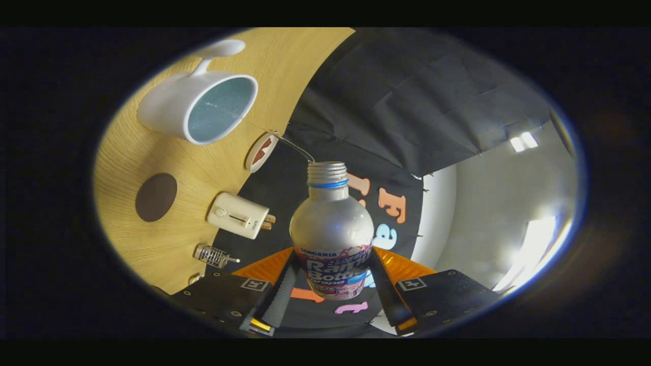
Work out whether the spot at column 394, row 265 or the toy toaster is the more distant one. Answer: The toy toaster.
